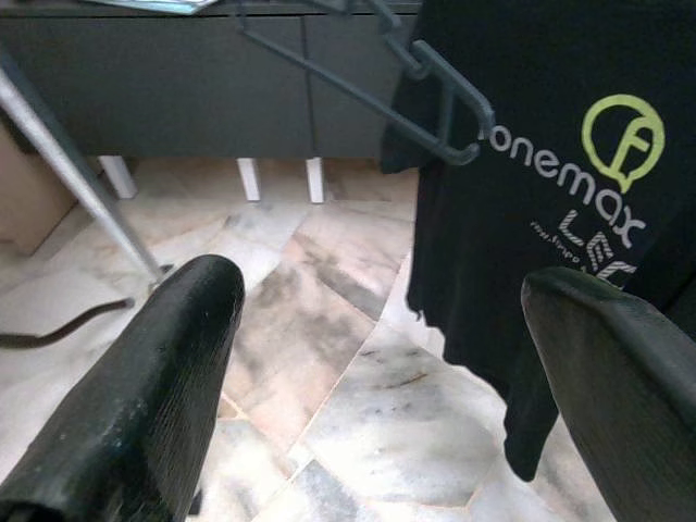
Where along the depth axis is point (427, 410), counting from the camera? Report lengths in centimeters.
85.2cm, roughly.
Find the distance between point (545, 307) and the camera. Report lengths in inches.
Approximately 3.6in.
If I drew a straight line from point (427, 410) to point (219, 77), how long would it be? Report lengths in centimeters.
Somewhere around 80.4cm.
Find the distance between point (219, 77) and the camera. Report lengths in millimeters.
About 920mm from the camera.
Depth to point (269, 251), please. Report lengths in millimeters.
Its depth is about 1143mm.
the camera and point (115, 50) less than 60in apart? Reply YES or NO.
YES
